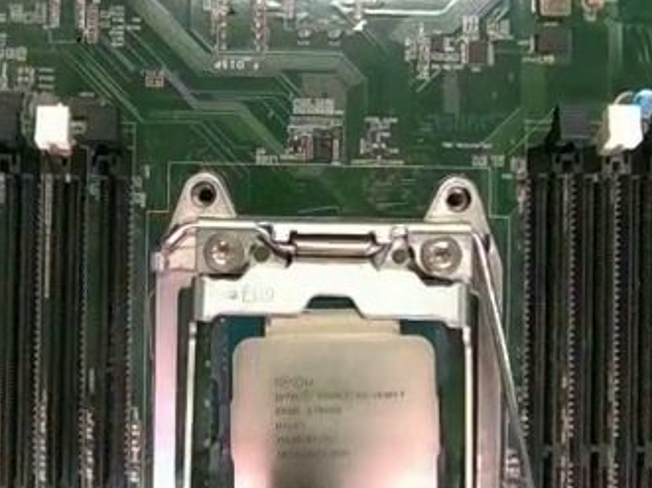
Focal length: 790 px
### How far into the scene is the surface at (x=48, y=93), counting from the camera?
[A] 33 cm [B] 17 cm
B

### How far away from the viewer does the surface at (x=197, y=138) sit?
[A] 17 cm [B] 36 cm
A

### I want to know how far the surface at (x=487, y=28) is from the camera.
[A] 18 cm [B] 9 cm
A

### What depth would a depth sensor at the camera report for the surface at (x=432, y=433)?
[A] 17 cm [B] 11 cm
A

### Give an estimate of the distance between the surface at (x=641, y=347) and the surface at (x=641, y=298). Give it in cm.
1 cm.

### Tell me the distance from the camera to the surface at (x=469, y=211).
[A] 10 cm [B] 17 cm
B

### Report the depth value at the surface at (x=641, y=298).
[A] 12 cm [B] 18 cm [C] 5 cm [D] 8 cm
B

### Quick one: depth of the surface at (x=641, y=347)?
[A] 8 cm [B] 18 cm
B

